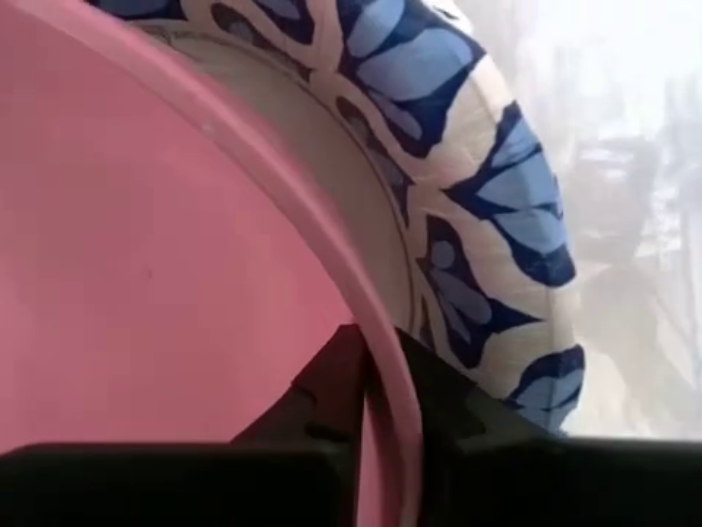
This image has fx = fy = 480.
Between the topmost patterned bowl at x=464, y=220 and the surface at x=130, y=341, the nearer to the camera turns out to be the topmost patterned bowl at x=464, y=220.
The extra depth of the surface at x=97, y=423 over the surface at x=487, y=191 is 5.1 centimeters.
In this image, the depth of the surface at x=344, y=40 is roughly 9.0 centimeters.
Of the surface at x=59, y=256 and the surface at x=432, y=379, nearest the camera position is the surface at x=432, y=379.
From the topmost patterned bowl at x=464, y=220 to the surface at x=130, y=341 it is 10.0 centimeters.
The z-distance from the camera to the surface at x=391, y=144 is 9.8 centimeters.
